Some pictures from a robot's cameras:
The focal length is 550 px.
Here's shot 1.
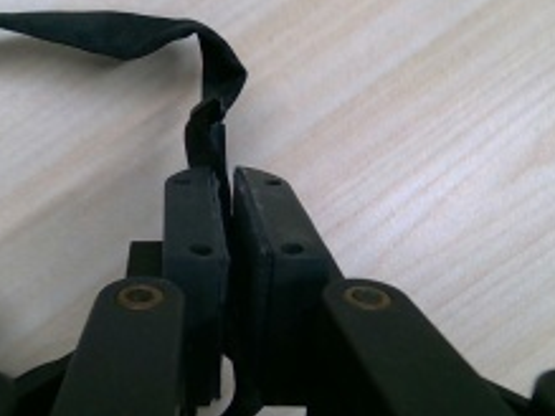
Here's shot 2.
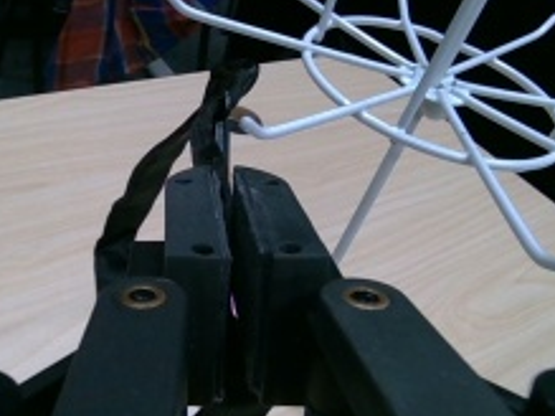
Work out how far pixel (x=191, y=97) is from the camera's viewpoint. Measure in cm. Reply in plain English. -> Looking through the camera, pixel (x=191, y=97) is about 55.1 cm away.
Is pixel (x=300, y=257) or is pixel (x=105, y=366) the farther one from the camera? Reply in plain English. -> Of pixel (x=300, y=257) and pixel (x=105, y=366), the one farther from the camera is pixel (x=300, y=257).
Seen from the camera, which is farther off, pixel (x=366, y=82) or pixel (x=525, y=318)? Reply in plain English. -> Between pixel (x=366, y=82) and pixel (x=525, y=318), the one lying at greater depth is pixel (x=366, y=82).
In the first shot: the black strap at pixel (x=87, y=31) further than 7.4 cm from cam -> yes
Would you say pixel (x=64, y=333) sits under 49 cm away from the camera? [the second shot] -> yes
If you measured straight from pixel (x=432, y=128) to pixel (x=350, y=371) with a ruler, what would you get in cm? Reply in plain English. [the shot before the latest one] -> Pixel (x=350, y=371) lies at a distance from pixel (x=432, y=128) of about 9.3 cm.
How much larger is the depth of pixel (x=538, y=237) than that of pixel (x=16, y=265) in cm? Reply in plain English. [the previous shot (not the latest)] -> From the camera, pixel (x=538, y=237) is more distant than pixel (x=16, y=265) by 3.2 cm.
